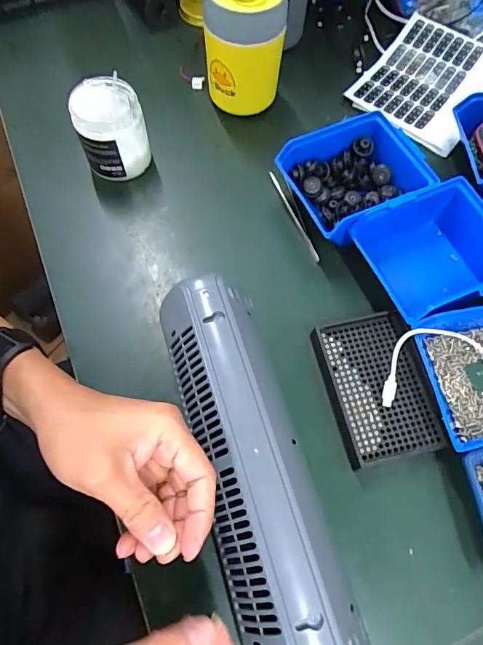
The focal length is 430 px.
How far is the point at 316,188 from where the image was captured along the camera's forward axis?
1.616 ft

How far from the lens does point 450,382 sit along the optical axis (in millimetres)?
405

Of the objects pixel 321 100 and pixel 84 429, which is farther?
pixel 321 100

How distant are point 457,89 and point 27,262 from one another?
0.949 metres

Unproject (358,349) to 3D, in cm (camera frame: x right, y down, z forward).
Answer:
(11.4, 2.7, 42.1)

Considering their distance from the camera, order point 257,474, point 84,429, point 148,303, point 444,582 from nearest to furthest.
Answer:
point 84,429
point 257,474
point 444,582
point 148,303

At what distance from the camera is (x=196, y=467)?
28.4 cm

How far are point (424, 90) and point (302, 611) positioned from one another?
633 mm

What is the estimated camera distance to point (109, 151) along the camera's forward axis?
47.1cm

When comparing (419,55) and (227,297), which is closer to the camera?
(227,297)

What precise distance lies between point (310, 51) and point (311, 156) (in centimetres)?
23.2

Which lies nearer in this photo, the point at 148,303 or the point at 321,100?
the point at 148,303

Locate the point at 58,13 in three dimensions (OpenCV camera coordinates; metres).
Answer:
(-0.270, -0.455, 0.634)

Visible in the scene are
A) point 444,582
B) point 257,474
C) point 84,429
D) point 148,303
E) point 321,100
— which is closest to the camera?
point 84,429

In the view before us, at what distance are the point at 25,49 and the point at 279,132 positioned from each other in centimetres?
37.7

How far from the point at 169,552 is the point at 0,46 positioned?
0.668 m

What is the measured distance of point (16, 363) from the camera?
0.312 m

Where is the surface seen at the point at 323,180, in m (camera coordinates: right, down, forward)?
(0.095, -0.163, 0.497)

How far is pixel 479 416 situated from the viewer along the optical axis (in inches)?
15.53

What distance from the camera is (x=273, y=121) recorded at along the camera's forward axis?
1.874 ft

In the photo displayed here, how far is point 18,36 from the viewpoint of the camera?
0.604 meters

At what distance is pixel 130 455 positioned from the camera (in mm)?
278

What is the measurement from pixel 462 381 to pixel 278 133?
1.229 ft
